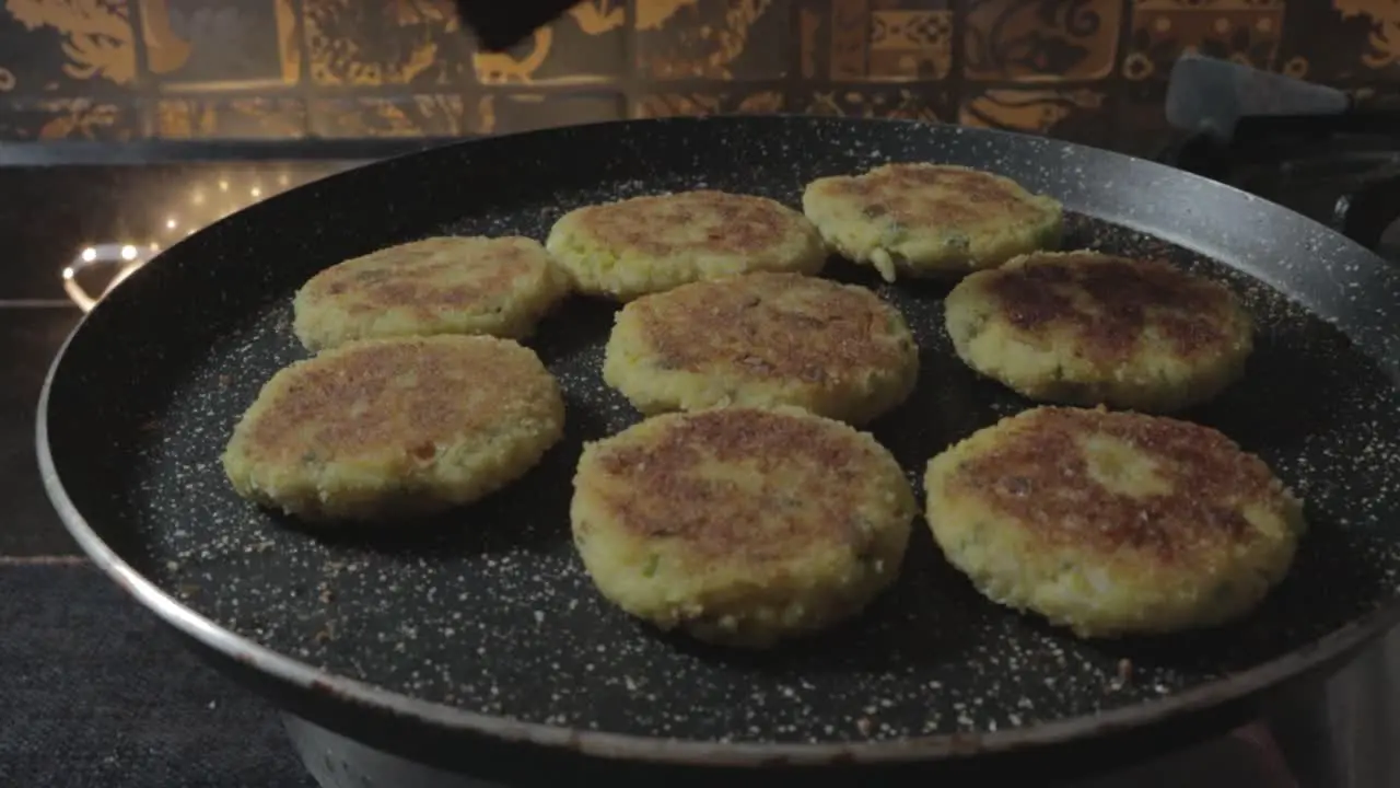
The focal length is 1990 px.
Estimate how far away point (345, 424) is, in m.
0.422
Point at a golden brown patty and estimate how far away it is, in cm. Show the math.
Location: (1113, 519)
Edge pixels: (929, 497), (1295, 544)
Size in the image = sqrt((1295 - 929)^2 + (544 - 497)^2) = 369 px
Real size ≈ 7.3 cm
Depth = focal length * real size / size in the image = 1990 * 7.3 / 369 = 39.4 cm
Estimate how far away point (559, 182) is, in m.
0.554
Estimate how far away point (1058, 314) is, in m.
0.456
